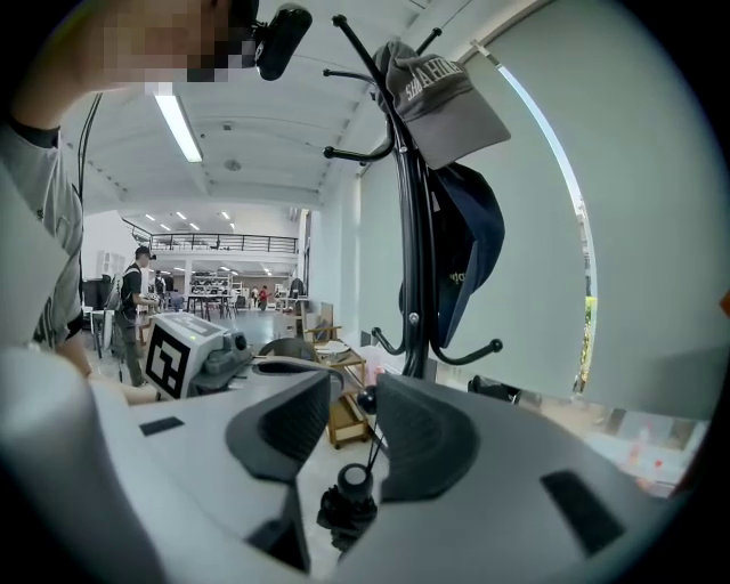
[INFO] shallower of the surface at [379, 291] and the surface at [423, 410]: the surface at [423, 410]
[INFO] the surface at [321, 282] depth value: 2.55 m
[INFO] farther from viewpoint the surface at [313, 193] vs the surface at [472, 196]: the surface at [313, 193]
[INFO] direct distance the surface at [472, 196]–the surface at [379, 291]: 1.33 m
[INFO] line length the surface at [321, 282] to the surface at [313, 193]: 1.56 m
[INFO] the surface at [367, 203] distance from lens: 1.68 m
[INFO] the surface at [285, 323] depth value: 2.81 m
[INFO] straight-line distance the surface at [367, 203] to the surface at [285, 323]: 2.29 m
